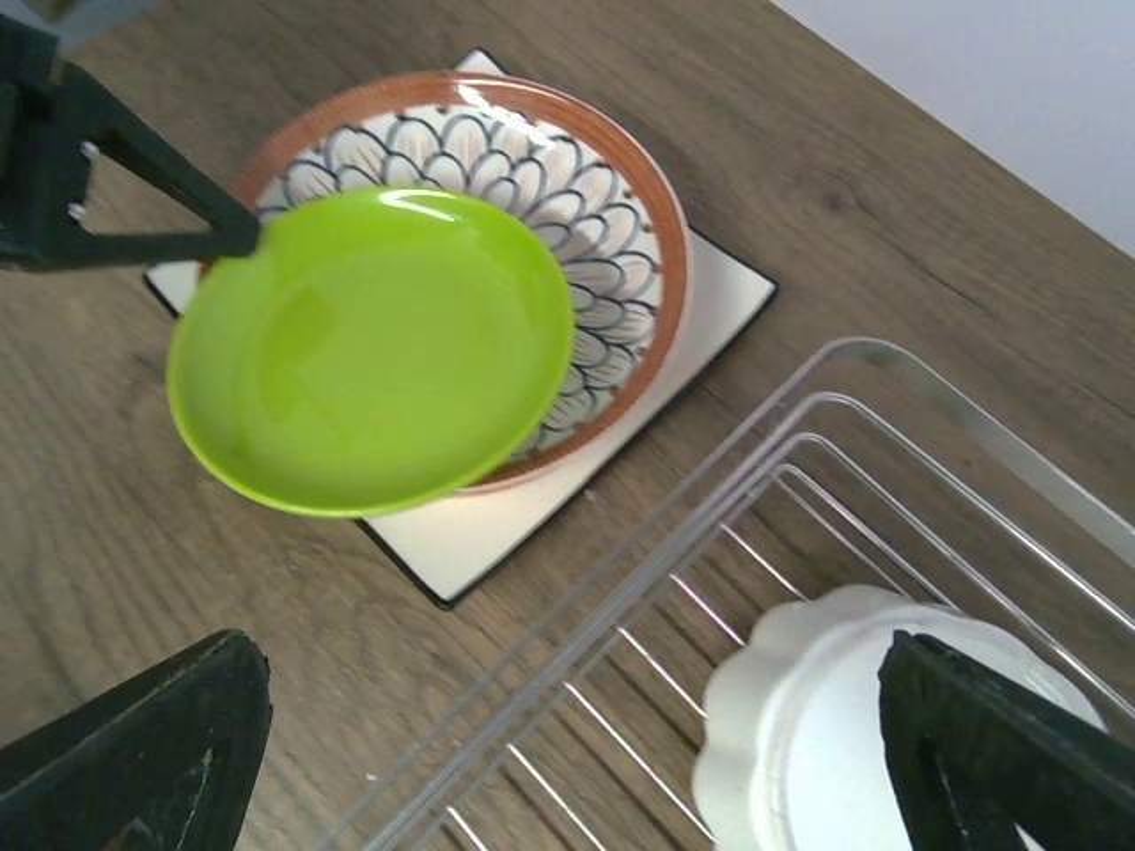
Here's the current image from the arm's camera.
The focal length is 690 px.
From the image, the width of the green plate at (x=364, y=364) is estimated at fifteen centimetres.
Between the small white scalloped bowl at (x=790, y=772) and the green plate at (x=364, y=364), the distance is twenty-one centimetres.
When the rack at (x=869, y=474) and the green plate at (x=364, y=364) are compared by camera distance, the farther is the rack.
